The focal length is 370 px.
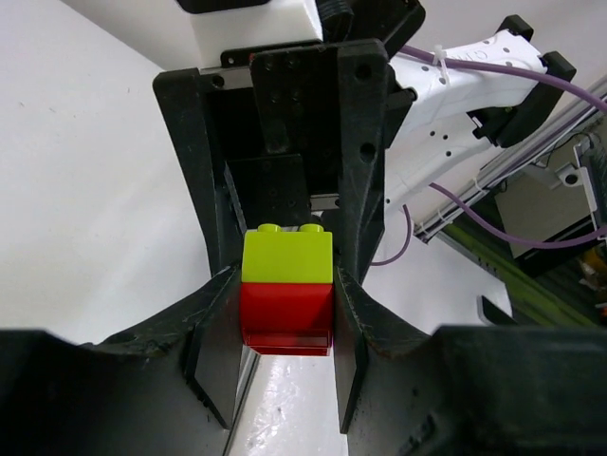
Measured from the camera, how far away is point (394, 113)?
308 mm

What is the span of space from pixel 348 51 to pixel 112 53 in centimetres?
72.2

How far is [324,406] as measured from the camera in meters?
0.509

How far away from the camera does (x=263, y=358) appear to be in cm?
50.0

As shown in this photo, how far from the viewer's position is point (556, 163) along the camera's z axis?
0.804 meters

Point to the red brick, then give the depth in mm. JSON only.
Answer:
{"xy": [287, 331], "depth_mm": 129}

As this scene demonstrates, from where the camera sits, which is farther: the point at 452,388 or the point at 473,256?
the point at 473,256

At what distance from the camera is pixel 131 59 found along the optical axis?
0.727 metres

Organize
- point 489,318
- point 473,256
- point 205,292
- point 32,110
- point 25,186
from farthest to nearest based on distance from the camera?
point 473,256, point 489,318, point 32,110, point 25,186, point 205,292

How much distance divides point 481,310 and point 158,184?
0.739 m

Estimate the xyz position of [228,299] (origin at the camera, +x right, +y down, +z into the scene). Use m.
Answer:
(-0.022, 0.020, 0.110)

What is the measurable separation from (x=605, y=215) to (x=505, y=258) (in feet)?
9.216

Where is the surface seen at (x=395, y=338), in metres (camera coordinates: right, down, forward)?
(0.019, 0.022, 0.077)

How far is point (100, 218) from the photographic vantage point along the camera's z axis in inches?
19.48

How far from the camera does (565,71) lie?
0.363 meters

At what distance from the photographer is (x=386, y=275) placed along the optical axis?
0.751m

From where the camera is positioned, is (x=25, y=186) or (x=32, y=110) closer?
(x=25, y=186)

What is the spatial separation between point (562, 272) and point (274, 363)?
13.716 feet
